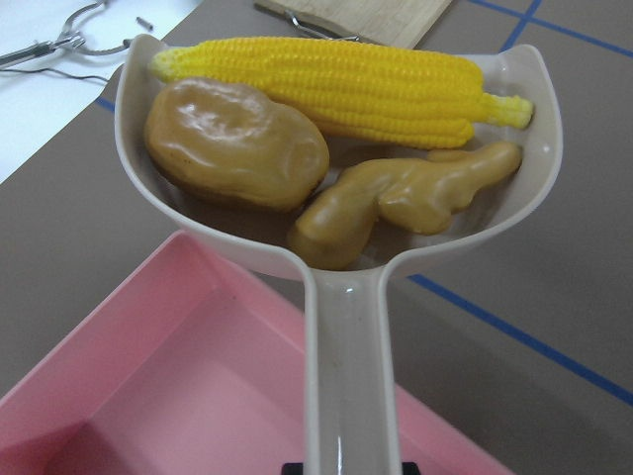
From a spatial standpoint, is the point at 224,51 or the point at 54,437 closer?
the point at 224,51

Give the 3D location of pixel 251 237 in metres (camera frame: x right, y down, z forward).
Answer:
(-0.028, -0.001, 0.197)

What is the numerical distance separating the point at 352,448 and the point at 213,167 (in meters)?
0.11

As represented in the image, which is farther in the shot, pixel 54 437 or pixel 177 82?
pixel 54 437

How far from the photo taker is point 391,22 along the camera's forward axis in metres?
0.58

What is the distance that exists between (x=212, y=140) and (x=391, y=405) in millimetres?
115

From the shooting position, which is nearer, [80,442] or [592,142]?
[80,442]

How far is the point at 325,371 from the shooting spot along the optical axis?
0.443 feet

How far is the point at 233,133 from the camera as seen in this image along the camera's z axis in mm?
178

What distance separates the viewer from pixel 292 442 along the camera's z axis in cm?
36.6

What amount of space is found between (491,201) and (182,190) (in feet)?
0.45

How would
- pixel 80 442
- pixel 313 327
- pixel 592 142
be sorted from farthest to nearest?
pixel 592 142 > pixel 80 442 > pixel 313 327

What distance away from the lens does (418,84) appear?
19.9cm

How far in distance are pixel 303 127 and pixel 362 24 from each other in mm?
464

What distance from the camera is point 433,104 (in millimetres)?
202

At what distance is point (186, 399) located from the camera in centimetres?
38.8

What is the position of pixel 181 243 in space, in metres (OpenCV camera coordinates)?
(-0.104, 0.003, 0.353)

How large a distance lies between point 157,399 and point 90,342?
8.9cm

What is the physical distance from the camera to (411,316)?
0.41m

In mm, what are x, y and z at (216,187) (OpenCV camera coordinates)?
(-39, -21, 179)

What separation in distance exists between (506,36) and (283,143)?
20.35 inches

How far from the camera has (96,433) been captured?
0.38 m

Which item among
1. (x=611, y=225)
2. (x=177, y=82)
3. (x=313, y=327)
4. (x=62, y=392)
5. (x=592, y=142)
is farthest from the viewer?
(x=592, y=142)
